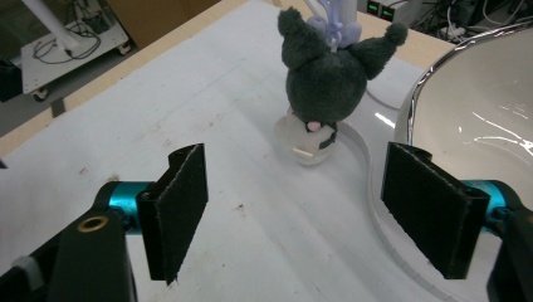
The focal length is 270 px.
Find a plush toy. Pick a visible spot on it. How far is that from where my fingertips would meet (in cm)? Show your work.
Where the fingertips would meet: pixel (287, 166), depth: about 11.2 cm
Plush toy: pixel (332, 66), depth: about 19.0 cm
Ahead = object depth - fingertip depth = 19.0 - 11.2 = 7.8 cm
Right of the fingertips: about 3.7 cm
Down from the fingertips: about -6.6 cm
Total distance = sqrt(ahead^2 + right^2 + down^2) = sqrt(7.8^2 + 3.7^2 + (-6.6)^2) = 10.9 cm
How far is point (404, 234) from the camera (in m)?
0.195
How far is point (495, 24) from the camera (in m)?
1.144
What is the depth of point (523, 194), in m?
0.189
